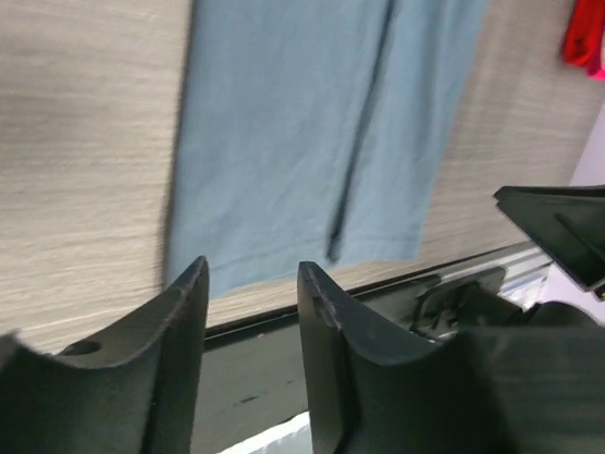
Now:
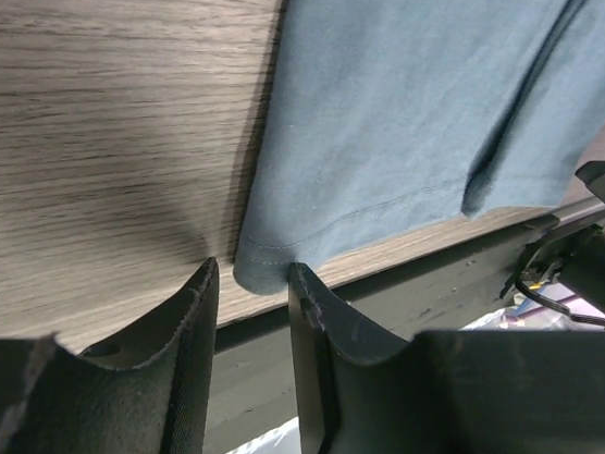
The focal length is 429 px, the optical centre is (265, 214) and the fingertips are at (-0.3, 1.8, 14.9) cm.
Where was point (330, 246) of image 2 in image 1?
[228, 281]
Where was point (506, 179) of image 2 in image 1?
[360, 240]
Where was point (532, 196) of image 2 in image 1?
[390, 253]
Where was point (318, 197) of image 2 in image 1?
[212, 247]
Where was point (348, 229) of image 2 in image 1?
[239, 270]
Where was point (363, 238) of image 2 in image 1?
[253, 278]
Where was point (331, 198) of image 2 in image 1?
[221, 247]
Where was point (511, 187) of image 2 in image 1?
[368, 246]
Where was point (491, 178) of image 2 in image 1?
[346, 239]
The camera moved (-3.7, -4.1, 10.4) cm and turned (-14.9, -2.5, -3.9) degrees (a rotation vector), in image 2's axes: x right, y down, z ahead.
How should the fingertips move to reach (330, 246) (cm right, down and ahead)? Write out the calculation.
Same point in image 1: (228, 281)
Lens distortion: small
With the camera's turn undone = (228, 281) rotated by (14.9, 2.5, 3.9) degrees = (246, 167)
Parallax in x = 246 - 330 = -84 px
Pixels from centre = 246 - 265 = -19 px
Depth = (focal length * move right - pixels from centre * move ahead) / parallax = (429 * (-3.7) - (-19) * 10.4) / (-84) = (-1587.3 - (-197.6)) / (-84) = -1389.7 / (-84) = 16.5 cm
Right of the camera = (x - centre x) * depth / focal length = (330 - 265) * 16.5 / 429 = 2.5 cm
Down from the camera = (y - centre y) * depth / focal length = (246 - 214) * 16.5 / 429 = 1.2 cm
Offset = (right, down, depth) - fingertips = (2.5, 1.2, 16.5) - (-0.3, 1.8, 14.9) = (2.8, -0.6, 1.6) cm
If I closed now, would that point be between the fingertips? maybe
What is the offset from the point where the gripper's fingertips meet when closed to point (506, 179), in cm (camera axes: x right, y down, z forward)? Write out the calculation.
Same point in image 1: (360, 240)
Lens distortion: small
With the camera's turn undone = (360, 240) rotated by (14.9, 2.5, 3.9) degrees = (383, 134)
Parallax in x = 383 - 506 = -123 px
Pixels from centre = 383 - 265 = 118 px
Depth = (focal length * move right - pixels from centre * move ahead) / parallax = (429 * (-3.7) - 118 * 10.4) / (-123) = (-1587.3 - 1227.2) / (-123) = -2814.5 / (-123) = 22.9 cm
Right of the camera = (x - centre x) * depth / focal length = (506 - 265) * 22.9 / 429 = 12.9 cm
Down from the camera = (y - centre y) * depth / focal length = (179 - 214) * 22.9 / 429 = -1.9 cm
Offset = (right, down, depth) - fingertips = (12.9, -1.9, 22.9) - (-0.3, 1.8, 14.9) = (13.2, -3.7, 8.0) cm
If I closed now, would that point be between the fingertips? no
